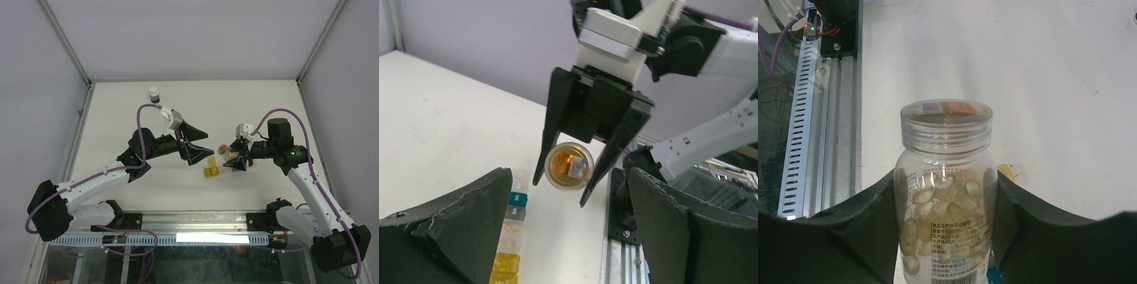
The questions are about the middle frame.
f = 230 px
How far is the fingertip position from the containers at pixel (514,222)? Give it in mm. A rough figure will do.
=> 291 mm.
